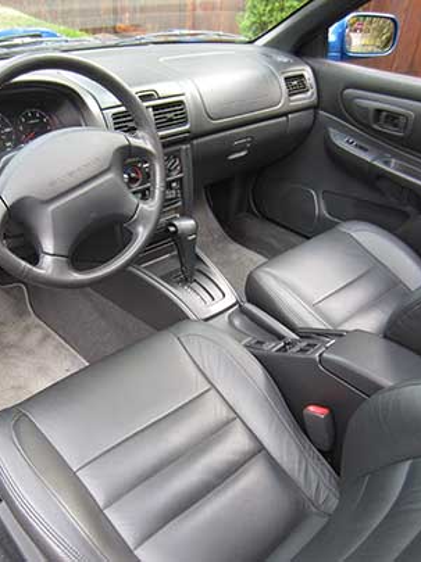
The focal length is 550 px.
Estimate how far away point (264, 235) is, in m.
2.445
